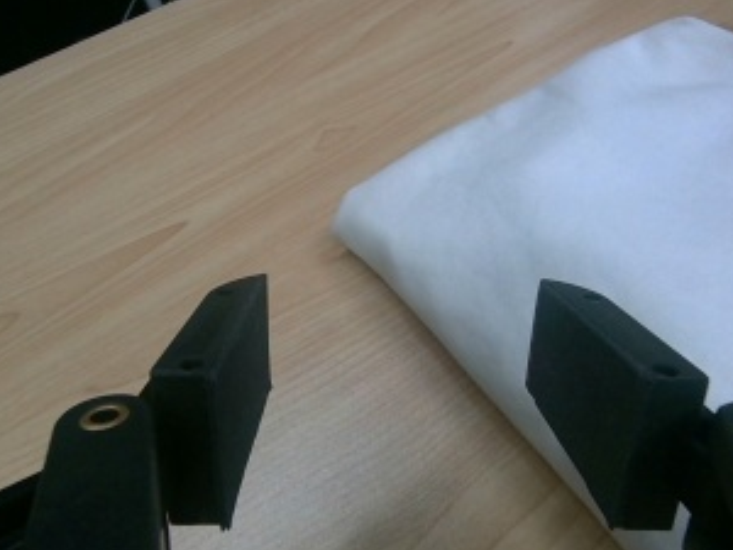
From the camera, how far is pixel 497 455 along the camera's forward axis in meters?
0.145

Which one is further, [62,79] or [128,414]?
[62,79]

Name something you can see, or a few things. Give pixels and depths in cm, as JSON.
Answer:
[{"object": "cloth", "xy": [665, 187], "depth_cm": 14.6}]

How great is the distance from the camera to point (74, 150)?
0.845 feet

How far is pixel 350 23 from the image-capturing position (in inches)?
11.45

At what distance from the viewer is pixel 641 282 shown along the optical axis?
12.8 centimetres

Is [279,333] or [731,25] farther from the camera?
[731,25]

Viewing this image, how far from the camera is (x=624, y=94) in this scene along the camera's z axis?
6.79 inches

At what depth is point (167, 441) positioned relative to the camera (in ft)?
0.232

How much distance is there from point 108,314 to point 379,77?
0.535 feet

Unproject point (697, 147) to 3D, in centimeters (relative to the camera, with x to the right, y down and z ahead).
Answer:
(9.7, -3.7, 15.8)

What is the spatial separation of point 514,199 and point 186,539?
5.10 inches

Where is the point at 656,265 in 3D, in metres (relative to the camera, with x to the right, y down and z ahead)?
(0.070, -0.002, 0.130)

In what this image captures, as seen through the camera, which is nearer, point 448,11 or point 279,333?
point 279,333

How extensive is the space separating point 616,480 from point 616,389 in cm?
1.3

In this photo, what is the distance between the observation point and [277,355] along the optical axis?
0.567ft

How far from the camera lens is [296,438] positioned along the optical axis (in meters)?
0.155
